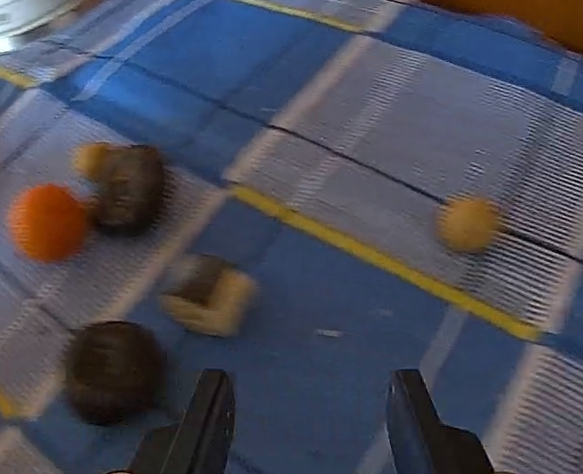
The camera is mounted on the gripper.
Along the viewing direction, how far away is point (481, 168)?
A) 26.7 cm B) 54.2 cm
A) 26.7 cm
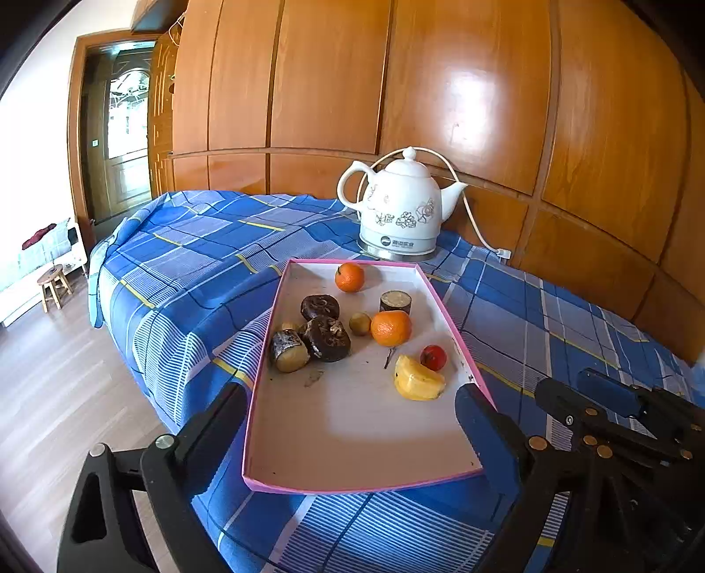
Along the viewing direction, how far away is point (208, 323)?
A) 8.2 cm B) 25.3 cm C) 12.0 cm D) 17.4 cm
B) 25.3 cm
